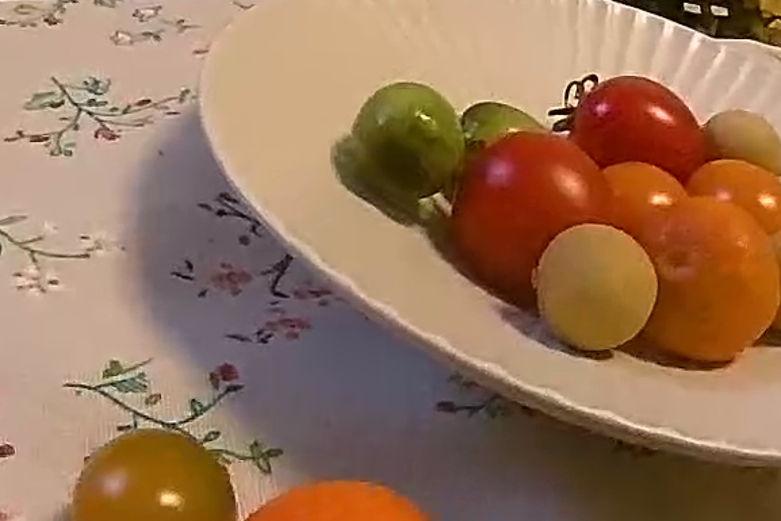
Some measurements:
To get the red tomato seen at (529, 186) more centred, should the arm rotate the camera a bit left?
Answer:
no
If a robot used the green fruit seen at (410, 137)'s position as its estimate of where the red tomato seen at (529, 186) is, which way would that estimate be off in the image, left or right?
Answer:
left
